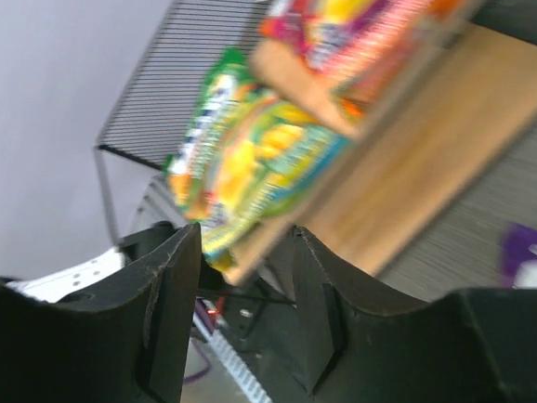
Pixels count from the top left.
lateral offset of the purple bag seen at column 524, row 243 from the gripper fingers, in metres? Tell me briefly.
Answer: About 0.201m right, I think.
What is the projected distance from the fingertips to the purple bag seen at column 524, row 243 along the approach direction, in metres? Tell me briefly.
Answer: Around 0.058m to go.
